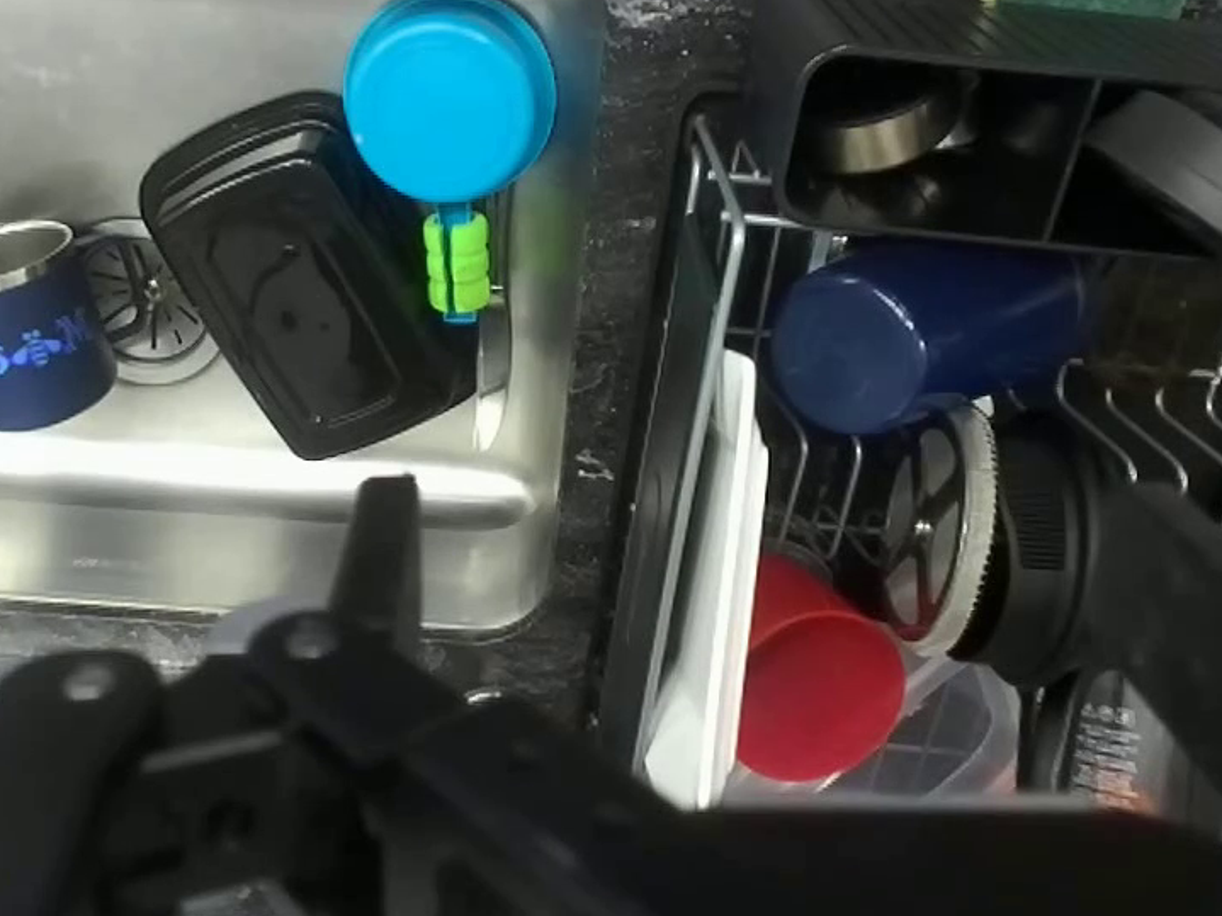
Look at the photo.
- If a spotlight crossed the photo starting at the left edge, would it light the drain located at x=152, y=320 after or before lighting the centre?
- before
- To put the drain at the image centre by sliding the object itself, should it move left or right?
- right
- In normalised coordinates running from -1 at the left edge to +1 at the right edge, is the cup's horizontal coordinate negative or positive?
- negative
